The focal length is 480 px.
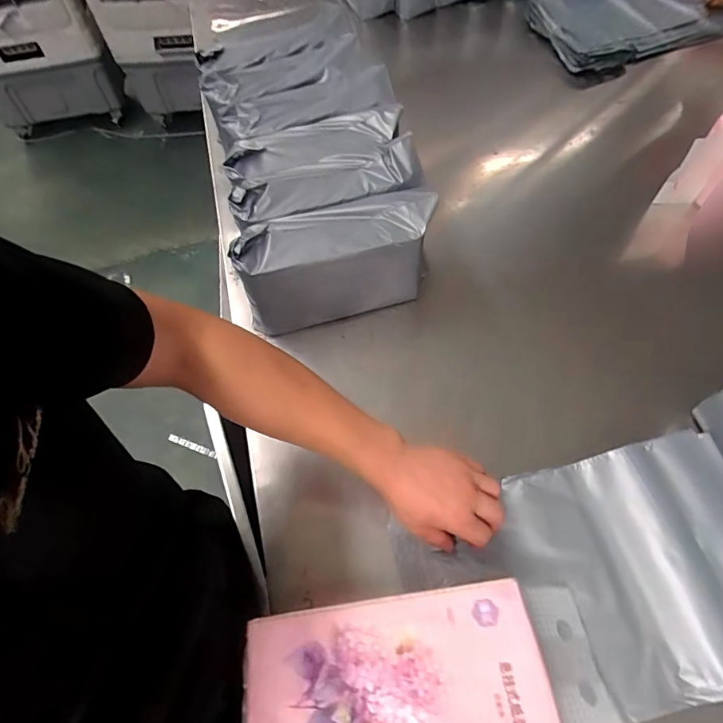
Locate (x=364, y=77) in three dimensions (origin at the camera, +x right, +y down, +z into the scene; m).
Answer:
(0.005, -0.437, 0.736)

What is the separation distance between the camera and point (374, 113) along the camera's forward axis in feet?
2.261

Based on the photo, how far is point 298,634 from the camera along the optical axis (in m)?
0.415

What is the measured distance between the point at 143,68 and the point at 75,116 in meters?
0.509

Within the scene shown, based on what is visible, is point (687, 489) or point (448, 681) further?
point (687, 489)

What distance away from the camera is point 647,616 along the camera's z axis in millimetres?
486

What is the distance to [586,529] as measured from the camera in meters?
0.530

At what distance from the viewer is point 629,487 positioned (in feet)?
1.786

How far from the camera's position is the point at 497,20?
44.43 inches

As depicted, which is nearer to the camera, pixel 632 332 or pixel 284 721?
pixel 284 721

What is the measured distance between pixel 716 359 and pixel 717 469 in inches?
18.40

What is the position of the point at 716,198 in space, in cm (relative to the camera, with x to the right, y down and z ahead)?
(57.0, -26.2, 76.7)

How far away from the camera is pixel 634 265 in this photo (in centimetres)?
88.8

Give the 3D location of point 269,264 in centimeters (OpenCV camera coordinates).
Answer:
(-11.1, -11.7, 57.2)

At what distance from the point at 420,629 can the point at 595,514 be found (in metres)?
0.255

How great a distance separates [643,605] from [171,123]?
2.453 meters

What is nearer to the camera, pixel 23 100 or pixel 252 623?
pixel 252 623

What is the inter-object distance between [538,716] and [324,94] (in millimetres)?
816

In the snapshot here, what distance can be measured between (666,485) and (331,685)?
42.0 centimetres

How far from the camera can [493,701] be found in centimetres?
37.2

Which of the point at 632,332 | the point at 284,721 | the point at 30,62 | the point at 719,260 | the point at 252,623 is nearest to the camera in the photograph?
the point at 284,721

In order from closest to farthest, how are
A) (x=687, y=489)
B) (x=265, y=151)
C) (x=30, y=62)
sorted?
(x=687, y=489) → (x=265, y=151) → (x=30, y=62)

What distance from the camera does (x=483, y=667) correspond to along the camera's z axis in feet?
1.270
